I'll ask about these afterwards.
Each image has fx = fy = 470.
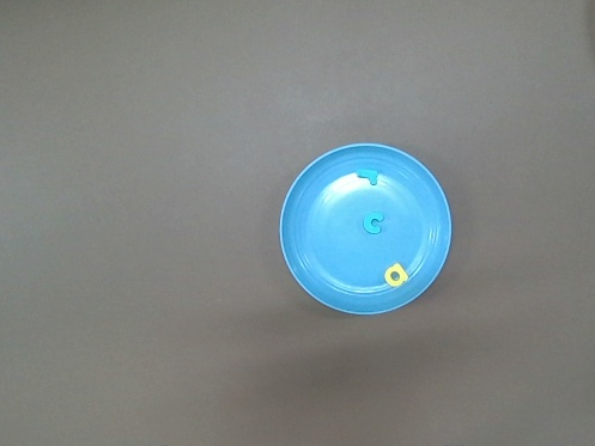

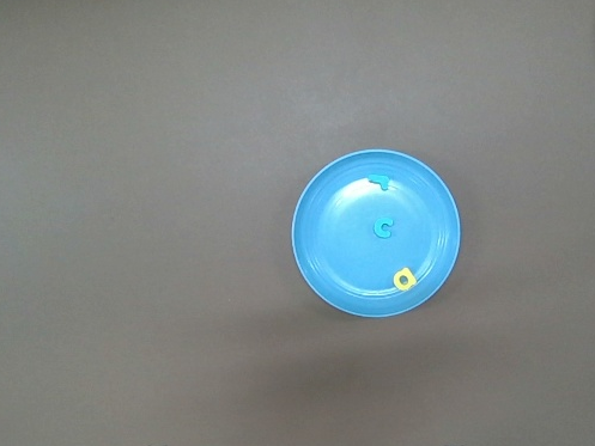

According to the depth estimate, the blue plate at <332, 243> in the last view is 0.565 m from the camera.
